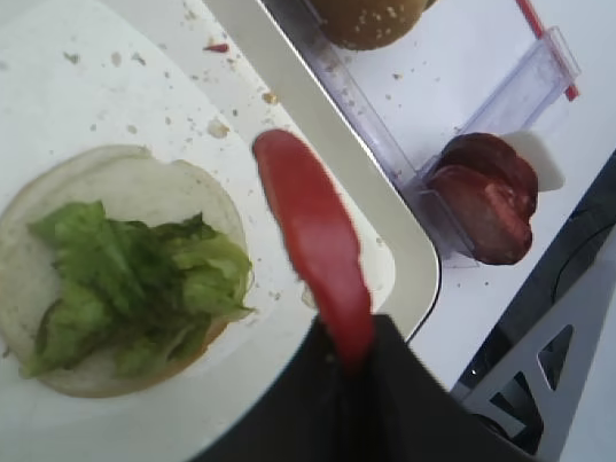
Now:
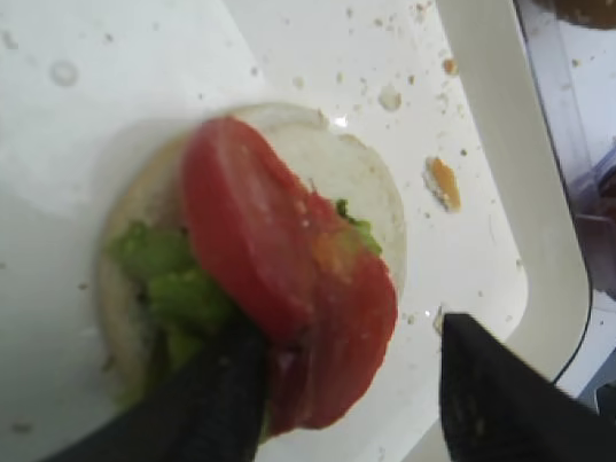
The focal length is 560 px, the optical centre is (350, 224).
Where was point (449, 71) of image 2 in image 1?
[269, 101]
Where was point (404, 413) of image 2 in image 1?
hidden
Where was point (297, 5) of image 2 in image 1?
[120, 76]
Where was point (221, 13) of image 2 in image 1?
[59, 92]
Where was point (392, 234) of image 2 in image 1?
[228, 227]
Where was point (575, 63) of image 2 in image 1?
[396, 76]
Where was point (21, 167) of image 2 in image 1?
out of view
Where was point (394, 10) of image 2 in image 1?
[207, 67]
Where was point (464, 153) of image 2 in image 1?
hidden
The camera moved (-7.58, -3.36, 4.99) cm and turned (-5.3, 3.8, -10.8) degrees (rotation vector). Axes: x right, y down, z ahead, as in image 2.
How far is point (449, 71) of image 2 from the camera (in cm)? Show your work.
Same point in image 1: (269, 101)
Lens distortion: small
Corrected for the turn = (269, 101) rotated by (5.3, -3.8, 10.8) degrees = (259, 27)
Parallax in x = 259 - 449 = -190 px
Pixels from centre = 259 - 350 = -91 px
Depth = (focal length × move right - pixels from centre × move ahead) / parallax = (560 × (-7.58) - (-91) × 4.99) / (-190) = (-4244.8 - (-454.09)) / (-190) = -3790.71 / (-190) = 20.0 cm
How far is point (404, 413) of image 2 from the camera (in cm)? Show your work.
Same point in image 1: hidden, so can't triangulate
Depth by eye ≈ 21.4 cm
